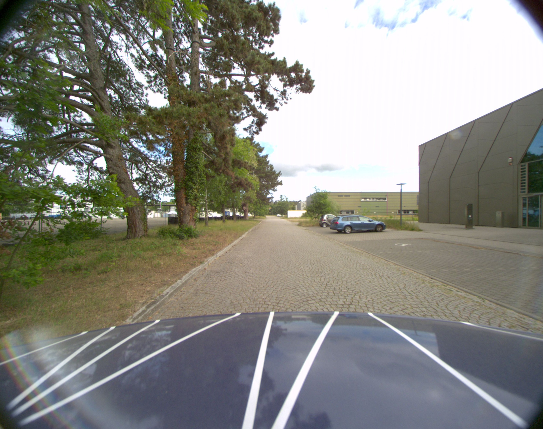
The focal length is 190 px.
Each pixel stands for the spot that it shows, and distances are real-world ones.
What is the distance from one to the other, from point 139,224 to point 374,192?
84.8 meters

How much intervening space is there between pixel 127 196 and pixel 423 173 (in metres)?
30.0

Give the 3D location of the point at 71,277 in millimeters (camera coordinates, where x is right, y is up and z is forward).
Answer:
(-4766, -1435, 4531)

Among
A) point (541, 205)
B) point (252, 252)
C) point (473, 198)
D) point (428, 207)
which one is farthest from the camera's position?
point (428, 207)

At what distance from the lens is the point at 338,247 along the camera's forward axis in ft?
33.3

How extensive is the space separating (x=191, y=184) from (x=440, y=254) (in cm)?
1173

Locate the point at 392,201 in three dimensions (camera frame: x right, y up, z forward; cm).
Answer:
(4893, 629, 7813)

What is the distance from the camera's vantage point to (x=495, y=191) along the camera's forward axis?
16.2m

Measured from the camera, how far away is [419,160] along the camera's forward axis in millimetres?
24120

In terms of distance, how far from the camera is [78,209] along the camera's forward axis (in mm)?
2663

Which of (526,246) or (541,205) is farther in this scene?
(541,205)

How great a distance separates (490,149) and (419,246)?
15.1 m

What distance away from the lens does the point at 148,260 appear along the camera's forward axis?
18.5ft

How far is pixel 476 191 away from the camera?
58.3 ft

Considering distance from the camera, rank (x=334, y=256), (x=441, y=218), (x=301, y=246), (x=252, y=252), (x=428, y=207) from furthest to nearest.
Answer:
(x=428, y=207) > (x=441, y=218) > (x=301, y=246) > (x=252, y=252) > (x=334, y=256)

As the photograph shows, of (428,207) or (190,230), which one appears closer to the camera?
(190,230)

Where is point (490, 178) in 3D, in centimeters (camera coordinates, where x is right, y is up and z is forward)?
(1892, 331, 1657)

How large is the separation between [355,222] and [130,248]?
47.9 feet

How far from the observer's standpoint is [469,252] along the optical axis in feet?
27.2

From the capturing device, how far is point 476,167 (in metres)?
17.7

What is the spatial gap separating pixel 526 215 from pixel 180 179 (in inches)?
949

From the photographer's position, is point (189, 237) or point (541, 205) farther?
point (541, 205)

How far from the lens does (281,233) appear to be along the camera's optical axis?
16095mm
